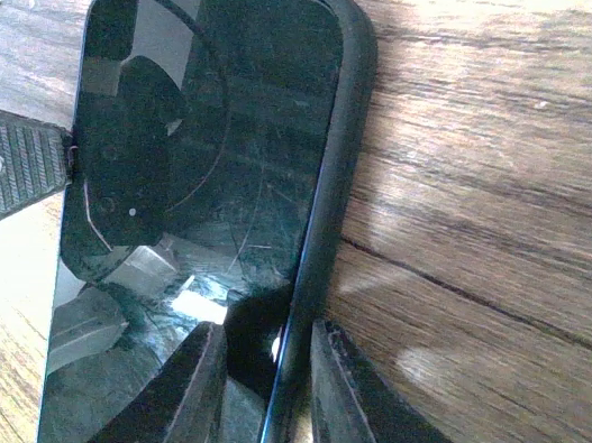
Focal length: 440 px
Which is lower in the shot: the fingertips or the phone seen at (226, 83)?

The fingertips are lower in the shot.

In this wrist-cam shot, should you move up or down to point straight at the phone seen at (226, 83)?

Up.

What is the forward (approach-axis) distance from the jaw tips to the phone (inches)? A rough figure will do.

1 inch.

